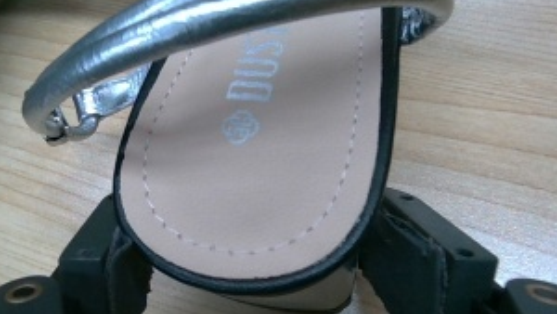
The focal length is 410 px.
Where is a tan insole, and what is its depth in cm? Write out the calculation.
Position in the image: (247, 164)
Endpoints: (126, 157), (378, 140)
Apparent span = sqrt((378 - 126)^2 + (157 - 140)^2) = 253 px
Physical span: about 4.8 cm
Distance = focal length * physical span / apparent span = 410 * 4.8 / 253 = 7.8 cm
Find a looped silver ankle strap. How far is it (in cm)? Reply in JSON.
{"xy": [227, 0], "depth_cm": 5.2}
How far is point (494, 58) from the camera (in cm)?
13.1
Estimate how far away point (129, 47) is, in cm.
5.7
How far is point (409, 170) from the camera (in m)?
0.12
